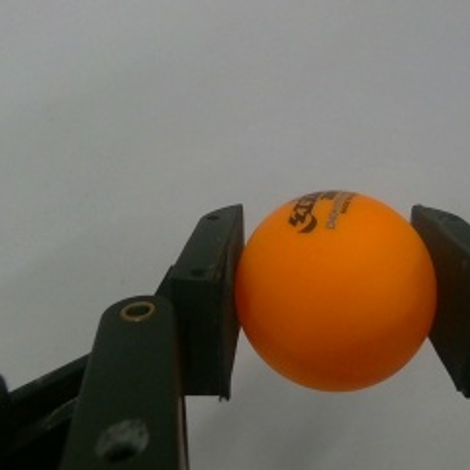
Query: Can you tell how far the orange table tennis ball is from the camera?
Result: approx. 77 millimetres
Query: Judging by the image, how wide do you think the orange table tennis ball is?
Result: approx. 40 millimetres
